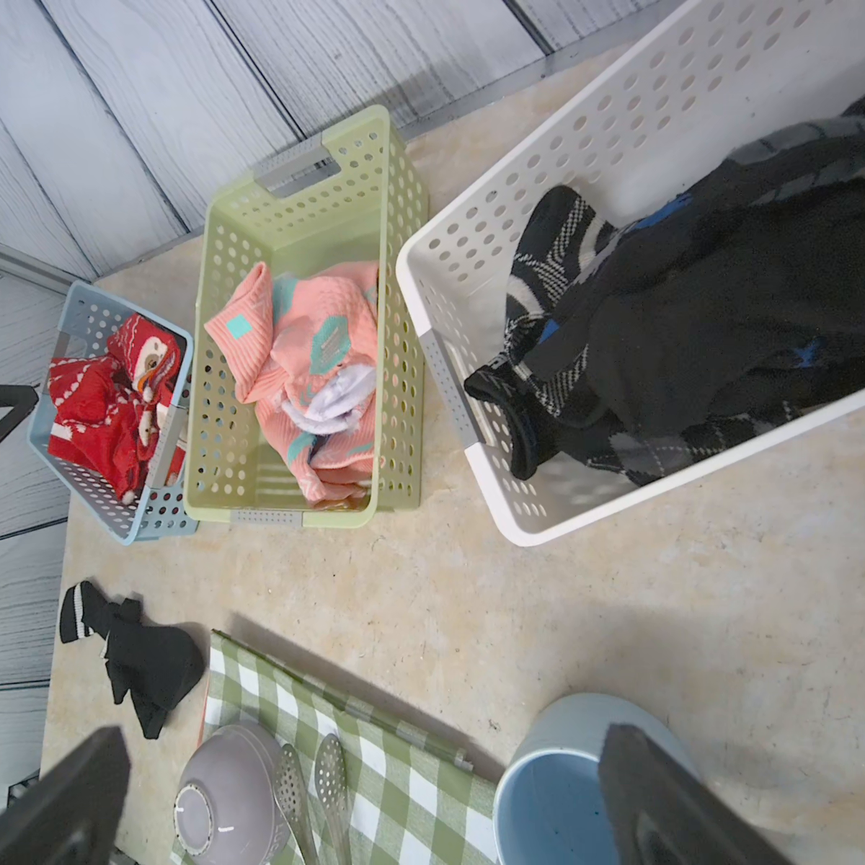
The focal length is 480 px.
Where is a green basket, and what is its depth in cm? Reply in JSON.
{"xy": [298, 218], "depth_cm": 47.7}
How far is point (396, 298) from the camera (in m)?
0.36
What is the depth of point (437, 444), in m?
0.39
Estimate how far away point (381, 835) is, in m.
0.38
